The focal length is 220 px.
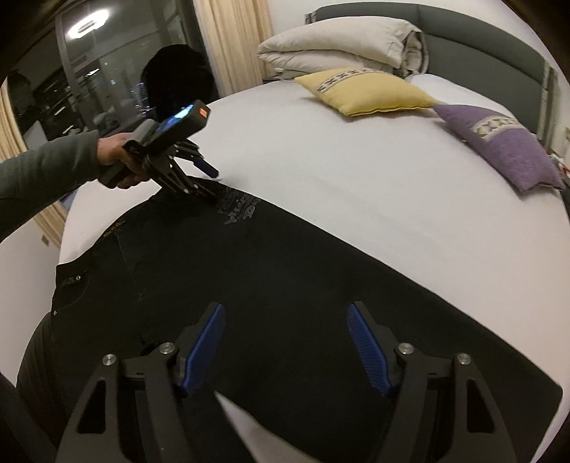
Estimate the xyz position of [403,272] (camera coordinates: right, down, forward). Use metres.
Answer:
(0.153, 0.034, 0.247)

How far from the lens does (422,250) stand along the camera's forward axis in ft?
0.858

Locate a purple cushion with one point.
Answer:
(498, 142)

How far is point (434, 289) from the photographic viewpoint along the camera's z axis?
0.223 m

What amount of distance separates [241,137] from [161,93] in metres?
1.202

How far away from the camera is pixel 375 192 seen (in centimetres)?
34.7

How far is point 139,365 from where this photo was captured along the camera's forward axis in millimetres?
62

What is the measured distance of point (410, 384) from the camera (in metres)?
0.051

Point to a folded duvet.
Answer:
(338,46)

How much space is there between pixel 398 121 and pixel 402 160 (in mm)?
274

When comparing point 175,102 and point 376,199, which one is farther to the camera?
point 175,102

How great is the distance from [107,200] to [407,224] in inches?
29.72

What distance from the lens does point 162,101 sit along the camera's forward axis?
1156 millimetres

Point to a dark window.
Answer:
(89, 88)

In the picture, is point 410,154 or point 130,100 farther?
point 130,100

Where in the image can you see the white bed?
[357,170]

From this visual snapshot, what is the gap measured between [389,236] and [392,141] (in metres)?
0.337

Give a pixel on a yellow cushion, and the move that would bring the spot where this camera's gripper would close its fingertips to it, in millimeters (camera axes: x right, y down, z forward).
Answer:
(364, 91), offset (247, -506, 385)

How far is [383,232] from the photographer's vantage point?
0.291 metres

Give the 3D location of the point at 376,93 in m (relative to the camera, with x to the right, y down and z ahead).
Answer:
(0.282, -0.459, 0.500)

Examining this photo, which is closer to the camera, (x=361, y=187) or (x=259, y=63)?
(x=361, y=187)

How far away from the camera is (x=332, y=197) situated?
0.351 m
